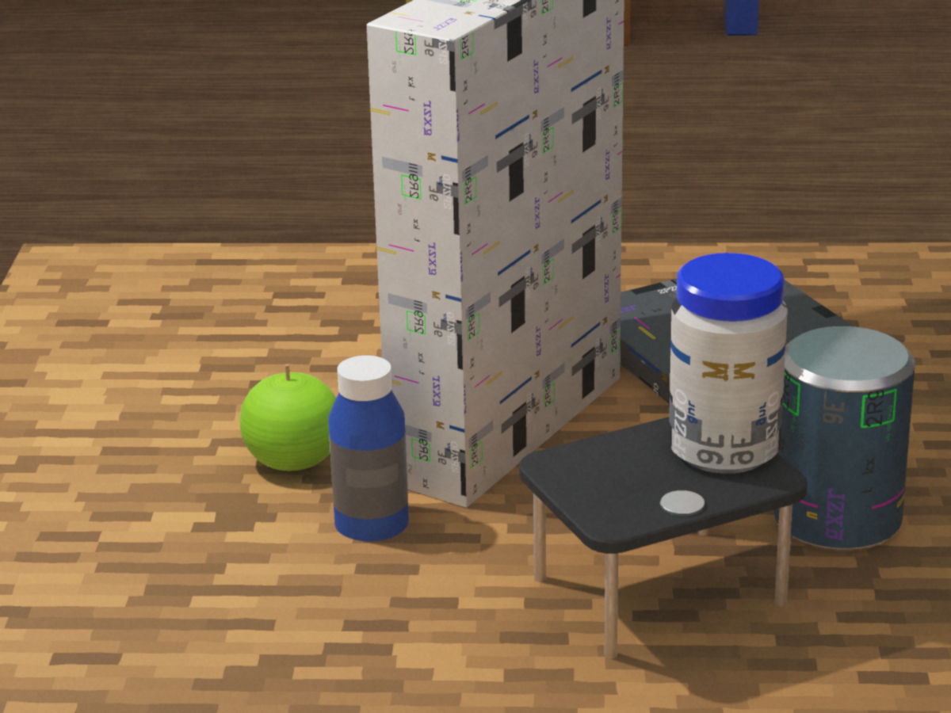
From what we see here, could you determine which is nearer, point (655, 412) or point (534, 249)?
point (534, 249)

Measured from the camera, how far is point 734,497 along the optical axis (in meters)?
1.160

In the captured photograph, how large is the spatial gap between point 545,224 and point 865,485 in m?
0.243

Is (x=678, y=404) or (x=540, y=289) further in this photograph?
(x=540, y=289)

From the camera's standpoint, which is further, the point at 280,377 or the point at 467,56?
the point at 280,377

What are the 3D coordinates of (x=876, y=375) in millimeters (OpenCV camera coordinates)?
(219, 10, 1206)

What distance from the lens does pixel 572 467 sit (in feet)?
3.906

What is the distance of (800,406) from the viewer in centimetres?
121.9

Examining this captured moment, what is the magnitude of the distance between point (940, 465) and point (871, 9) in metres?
2.769

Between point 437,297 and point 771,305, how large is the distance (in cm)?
20.5

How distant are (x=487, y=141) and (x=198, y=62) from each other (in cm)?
265.2

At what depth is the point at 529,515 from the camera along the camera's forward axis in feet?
4.244

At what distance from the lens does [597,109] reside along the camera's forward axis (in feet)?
4.350

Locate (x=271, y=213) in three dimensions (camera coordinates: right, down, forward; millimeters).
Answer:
(-298, -209, 3225)

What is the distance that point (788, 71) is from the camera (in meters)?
3.704

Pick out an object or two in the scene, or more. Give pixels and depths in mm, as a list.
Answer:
- box (496, 225): 1253 mm
- can (847, 435): 1212 mm

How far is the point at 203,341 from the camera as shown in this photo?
59.13 inches

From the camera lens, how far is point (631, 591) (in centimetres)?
122.1
